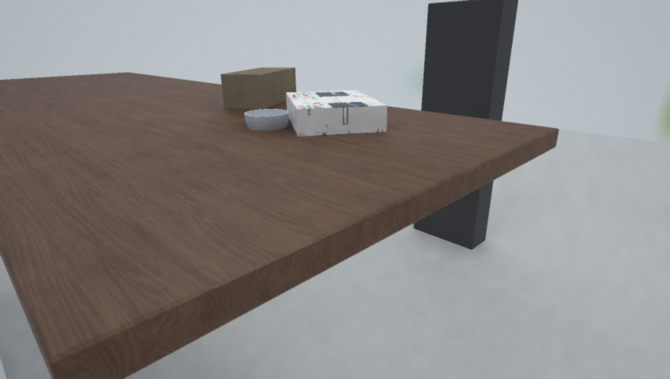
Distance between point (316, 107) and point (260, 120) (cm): 9.3
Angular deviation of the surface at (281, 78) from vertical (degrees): 0
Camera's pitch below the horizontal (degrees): 21
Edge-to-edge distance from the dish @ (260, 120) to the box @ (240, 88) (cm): 13.1
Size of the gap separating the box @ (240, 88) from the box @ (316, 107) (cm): 7.5
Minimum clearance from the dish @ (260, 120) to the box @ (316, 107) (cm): 0.5
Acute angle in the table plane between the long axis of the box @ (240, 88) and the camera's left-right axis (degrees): 76
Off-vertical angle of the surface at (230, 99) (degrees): 0
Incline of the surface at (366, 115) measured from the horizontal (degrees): 90
